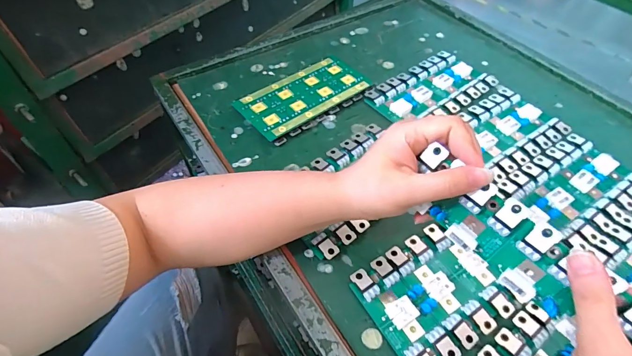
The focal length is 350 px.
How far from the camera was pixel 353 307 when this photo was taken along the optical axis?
0.314m

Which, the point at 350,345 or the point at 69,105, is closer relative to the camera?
the point at 350,345

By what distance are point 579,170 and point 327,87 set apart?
32.9 centimetres

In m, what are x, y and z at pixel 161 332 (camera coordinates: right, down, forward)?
(-0.246, 0.246, 0.557)

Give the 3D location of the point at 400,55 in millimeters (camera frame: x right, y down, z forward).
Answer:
(137, -200, 568)

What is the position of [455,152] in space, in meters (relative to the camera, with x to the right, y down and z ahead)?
(0.105, -0.019, 0.263)

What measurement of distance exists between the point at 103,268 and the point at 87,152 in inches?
16.52

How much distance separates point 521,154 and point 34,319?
0.494 metres

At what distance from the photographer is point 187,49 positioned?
709 millimetres

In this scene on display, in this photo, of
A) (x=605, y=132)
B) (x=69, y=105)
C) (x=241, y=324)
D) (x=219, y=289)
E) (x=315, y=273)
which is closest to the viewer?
(x=315, y=273)

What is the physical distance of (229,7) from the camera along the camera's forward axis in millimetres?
719

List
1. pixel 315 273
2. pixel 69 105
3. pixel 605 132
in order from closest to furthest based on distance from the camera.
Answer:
pixel 315 273, pixel 605 132, pixel 69 105

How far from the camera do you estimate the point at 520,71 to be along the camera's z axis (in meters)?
0.546

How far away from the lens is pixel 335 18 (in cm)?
62.0

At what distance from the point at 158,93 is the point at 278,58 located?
191 millimetres

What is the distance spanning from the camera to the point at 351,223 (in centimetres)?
35.8

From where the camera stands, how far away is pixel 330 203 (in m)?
0.291

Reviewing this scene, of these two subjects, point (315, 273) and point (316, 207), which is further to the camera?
point (315, 273)

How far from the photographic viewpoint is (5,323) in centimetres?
20.7

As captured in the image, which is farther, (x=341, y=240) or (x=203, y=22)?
(x=203, y=22)

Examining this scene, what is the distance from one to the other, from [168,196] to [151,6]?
1.411 feet

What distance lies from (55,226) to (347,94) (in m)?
0.366

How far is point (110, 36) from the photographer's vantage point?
21.68 inches
